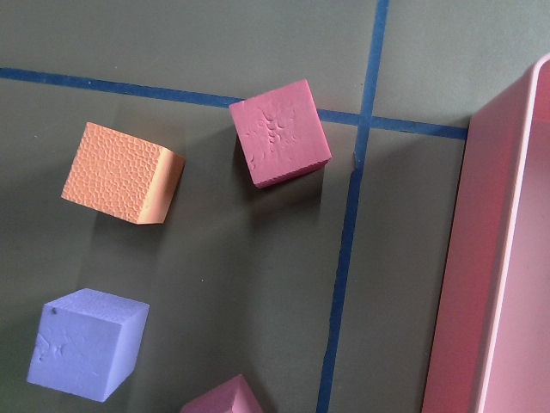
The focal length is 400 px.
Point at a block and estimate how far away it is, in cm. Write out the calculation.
Location: (90, 329)
Edges: (74, 393), (100, 291)
Size in pixels = √((100 − 74)² + (393 − 291)²) = 105 px
Actual size ≈ 8.1 cm
Depth = focal length × actual size ÷ size in pixels = 400 × 8.1 ÷ 105 = 30.9 cm
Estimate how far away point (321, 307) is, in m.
0.342
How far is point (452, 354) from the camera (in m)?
0.293
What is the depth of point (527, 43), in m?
0.340
